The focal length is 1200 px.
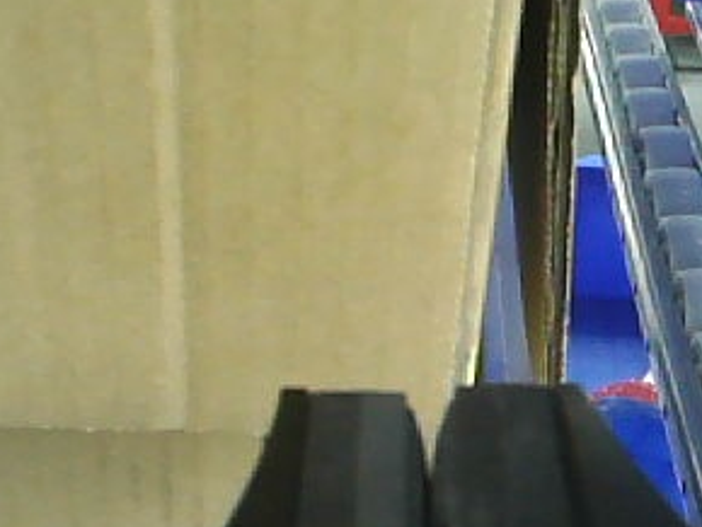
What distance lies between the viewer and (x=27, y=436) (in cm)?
22.8

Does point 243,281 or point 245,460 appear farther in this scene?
point 245,460

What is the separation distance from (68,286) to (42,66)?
36mm

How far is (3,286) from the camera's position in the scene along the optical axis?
7.19 inches

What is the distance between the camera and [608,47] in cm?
60.3

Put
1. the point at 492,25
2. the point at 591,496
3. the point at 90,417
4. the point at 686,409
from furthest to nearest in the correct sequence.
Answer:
1. the point at 686,409
2. the point at 90,417
3. the point at 492,25
4. the point at 591,496

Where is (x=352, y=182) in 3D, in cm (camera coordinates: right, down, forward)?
(0.0, -1.2, 17.1)

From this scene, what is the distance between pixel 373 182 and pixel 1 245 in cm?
5.6

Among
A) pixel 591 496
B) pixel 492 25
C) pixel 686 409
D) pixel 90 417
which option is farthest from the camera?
pixel 686 409

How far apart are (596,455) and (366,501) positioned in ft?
0.062

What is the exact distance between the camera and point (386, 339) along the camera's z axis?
185mm

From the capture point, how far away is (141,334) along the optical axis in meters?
0.187

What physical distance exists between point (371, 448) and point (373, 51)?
0.077m

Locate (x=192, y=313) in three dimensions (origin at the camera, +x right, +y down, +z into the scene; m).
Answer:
(-0.024, 0.007, 0.185)

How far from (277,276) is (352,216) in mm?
16

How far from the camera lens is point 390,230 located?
17.5 centimetres

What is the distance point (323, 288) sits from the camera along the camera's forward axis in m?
0.181

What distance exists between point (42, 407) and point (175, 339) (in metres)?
0.025

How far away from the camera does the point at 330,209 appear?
0.567 ft

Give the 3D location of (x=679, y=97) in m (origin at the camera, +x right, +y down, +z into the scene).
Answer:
(0.158, -0.080, 0.559)

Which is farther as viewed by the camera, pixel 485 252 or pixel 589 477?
pixel 485 252

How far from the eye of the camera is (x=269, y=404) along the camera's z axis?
0.637ft

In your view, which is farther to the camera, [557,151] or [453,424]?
[557,151]
